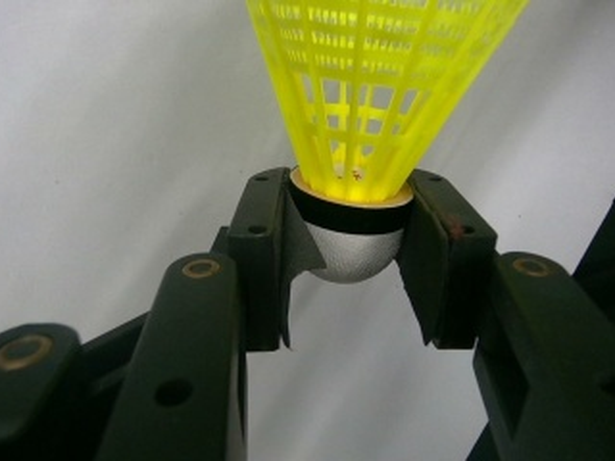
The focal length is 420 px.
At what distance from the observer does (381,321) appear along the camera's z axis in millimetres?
142

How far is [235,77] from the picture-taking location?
13.7 centimetres

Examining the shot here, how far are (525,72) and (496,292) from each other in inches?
4.26

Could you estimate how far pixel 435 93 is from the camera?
7.3cm

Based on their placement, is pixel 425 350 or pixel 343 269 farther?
pixel 425 350

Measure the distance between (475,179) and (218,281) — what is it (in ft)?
0.351

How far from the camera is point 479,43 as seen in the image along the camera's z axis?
0.068m

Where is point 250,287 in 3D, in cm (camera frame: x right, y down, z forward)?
(-1.0, 1.1, 7.8)

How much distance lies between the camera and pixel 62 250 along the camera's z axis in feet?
0.438

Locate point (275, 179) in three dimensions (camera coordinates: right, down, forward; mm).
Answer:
(-8, -13, 103)

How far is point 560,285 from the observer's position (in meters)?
0.068

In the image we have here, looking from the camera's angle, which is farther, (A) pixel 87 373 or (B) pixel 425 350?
(B) pixel 425 350

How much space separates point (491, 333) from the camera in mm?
75

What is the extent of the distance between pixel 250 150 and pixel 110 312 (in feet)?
0.226

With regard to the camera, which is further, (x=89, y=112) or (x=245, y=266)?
(x=89, y=112)

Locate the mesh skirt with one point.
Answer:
[377, 87]

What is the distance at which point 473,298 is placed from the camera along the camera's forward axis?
7.9 cm

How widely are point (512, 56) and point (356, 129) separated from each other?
96 mm
